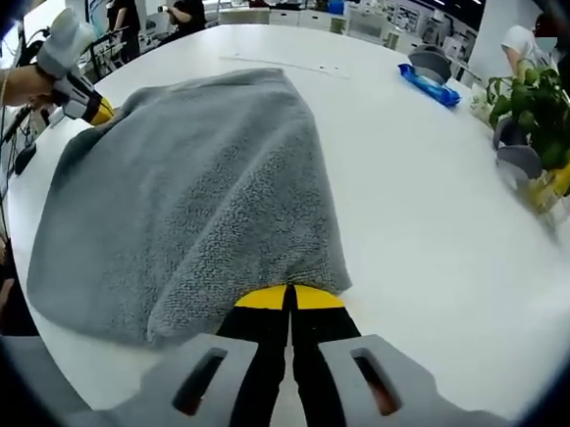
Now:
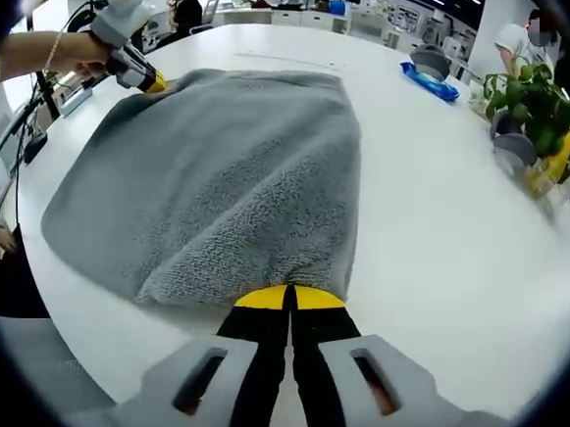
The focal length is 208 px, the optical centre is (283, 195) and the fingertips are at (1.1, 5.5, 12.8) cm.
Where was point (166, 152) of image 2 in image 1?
[128, 182]
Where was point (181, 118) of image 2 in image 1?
[133, 145]
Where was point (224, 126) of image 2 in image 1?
[179, 143]
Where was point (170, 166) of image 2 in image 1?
[136, 196]
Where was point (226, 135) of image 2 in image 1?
[183, 152]
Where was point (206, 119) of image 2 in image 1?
[159, 141]
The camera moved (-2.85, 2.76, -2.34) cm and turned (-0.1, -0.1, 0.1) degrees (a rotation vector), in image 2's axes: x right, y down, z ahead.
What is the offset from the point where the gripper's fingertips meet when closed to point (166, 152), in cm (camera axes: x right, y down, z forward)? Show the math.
Match in image 1: (128, 182)
Lens distortion: too large to triangulate
Estimated depth ≈ 16.8 cm
Right of the camera ≈ -10.9 cm
Down from the camera ≈ -4.0 cm
From the fingertips = (right, down, depth) - fingertips = (-10.9, -4.0, 16.8) - (1.1, 5.5, 12.8) = (-12.0, -9.5, 4.0) cm
If I closed now, would that point be between the fingertips? no
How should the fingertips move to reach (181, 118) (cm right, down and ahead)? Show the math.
Match in image 1: (133, 145)
Lens distortion: too large to triangulate
Estimated depth ≈ 19.3 cm
Right of the camera ≈ -11.0 cm
Down from the camera ≈ -8.3 cm
From the fingertips = (right, down, depth) - fingertips = (-11.0, -8.3, 19.3) - (1.1, 5.5, 12.8) = (-12.1, -13.8, 6.5) cm
If I closed now, would that point be between the fingertips? no
